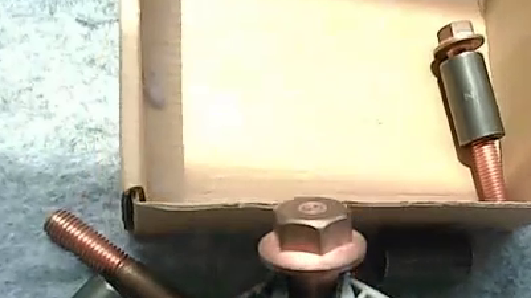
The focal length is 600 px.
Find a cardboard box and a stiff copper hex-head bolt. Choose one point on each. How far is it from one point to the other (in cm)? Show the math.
Cardboard box: at (288, 4), depth ≈ 23.5 cm
Stiff copper hex-head bolt: at (461, 70), depth ≈ 23.3 cm
Offset in the image plane ≈ 7.3 cm
Depth offset = 23.5 - 23.3 = 0.2 cm
Distance = √(offset in the image plane² + depth offset²) = √(7.3² + 0.2²) = 7.3 cm
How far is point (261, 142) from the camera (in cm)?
21.9
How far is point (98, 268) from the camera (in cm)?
18.9
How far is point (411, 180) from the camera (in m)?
0.233
